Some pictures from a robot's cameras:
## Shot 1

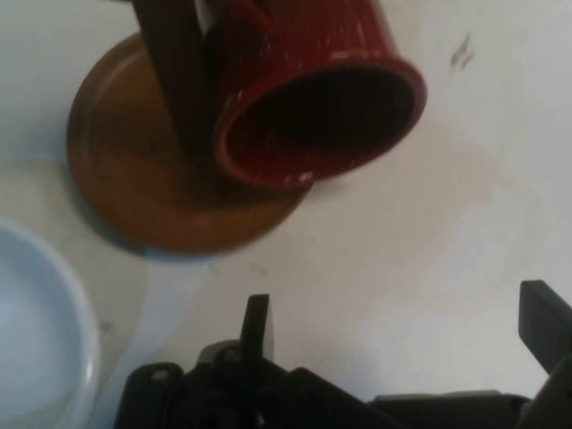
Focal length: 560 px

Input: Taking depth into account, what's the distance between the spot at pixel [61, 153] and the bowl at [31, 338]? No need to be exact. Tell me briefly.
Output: Around 0.11 m.
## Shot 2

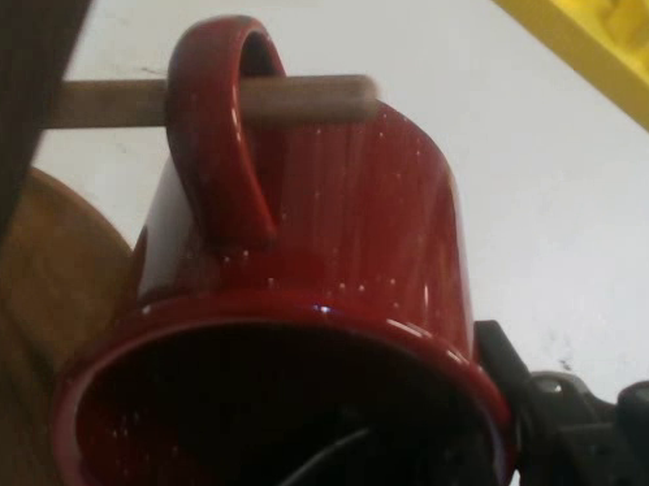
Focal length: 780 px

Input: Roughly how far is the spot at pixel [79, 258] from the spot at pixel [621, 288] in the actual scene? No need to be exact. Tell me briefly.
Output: roughly 0.30 m
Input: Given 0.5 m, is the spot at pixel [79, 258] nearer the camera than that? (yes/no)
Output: Yes
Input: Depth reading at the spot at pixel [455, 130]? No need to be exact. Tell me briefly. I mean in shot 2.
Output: 0.45 m.
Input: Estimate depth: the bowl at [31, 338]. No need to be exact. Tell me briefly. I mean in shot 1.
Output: 0.29 m, roughly.
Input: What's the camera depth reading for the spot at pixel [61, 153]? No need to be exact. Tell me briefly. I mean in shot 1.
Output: 0.34 m or so.
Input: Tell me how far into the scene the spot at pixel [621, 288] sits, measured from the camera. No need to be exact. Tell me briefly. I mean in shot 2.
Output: Approximately 0.45 m.
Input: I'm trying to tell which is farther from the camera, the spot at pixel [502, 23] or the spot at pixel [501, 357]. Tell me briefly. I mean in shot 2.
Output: Farther: the spot at pixel [502, 23]
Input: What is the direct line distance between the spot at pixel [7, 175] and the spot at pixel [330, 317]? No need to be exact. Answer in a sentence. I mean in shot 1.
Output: My estimate is 0.21 m.
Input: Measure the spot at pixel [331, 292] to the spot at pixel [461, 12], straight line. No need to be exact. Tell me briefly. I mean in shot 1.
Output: Somewhere around 0.21 m.
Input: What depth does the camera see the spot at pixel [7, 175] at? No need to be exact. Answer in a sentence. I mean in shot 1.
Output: The depth is 0.34 m.
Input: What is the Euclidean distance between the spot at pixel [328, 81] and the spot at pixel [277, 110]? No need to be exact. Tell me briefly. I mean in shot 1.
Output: Looks like 0.03 m.
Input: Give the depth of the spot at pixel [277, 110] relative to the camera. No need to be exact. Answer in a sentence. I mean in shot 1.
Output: I'd say 0.32 m.
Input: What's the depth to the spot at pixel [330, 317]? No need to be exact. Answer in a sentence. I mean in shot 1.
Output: Its depth is about 0.31 m.
